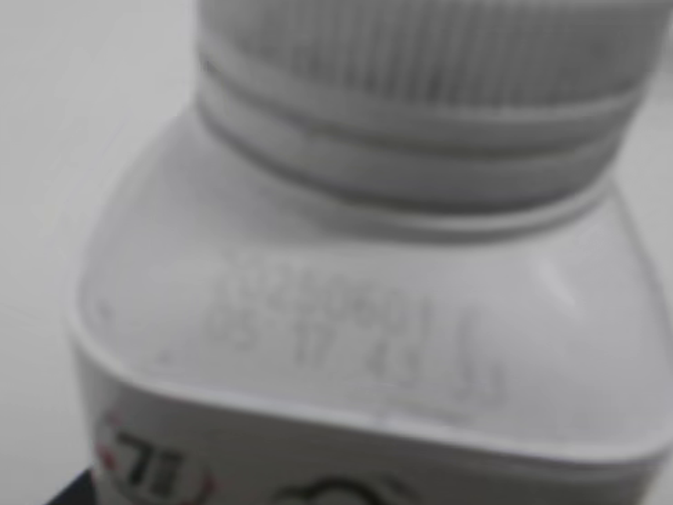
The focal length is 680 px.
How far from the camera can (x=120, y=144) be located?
0.986 feet

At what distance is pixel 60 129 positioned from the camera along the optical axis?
0.30 metres

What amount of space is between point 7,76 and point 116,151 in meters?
0.10

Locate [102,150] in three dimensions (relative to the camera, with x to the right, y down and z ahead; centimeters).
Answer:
(-10.2, -4.5, 29.5)

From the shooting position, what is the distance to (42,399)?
0.597ft

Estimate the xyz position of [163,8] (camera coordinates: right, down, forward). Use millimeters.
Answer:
(-112, -158, 439)

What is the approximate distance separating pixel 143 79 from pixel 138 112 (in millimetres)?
38

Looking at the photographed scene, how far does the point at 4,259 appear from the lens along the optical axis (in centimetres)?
22.7

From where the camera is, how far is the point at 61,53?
0.37 metres

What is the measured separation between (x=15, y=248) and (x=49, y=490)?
4.00 inches

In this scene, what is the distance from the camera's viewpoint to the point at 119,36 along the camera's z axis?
0.40m

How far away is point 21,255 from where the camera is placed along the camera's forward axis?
23.0cm

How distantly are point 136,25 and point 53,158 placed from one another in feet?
0.53

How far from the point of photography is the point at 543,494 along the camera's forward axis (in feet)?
0.28

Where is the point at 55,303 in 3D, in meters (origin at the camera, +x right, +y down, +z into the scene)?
(-0.088, 0.016, 0.211)

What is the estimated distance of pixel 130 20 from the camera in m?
0.42
